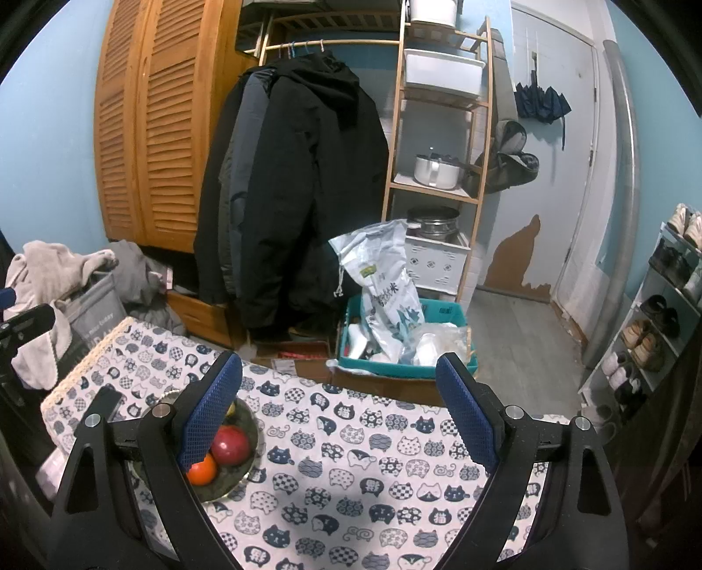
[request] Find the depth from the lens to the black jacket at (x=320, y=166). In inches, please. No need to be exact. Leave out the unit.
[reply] 25
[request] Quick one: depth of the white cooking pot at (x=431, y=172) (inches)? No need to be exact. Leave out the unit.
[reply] 29
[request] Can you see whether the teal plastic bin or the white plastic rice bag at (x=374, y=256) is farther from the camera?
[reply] teal plastic bin
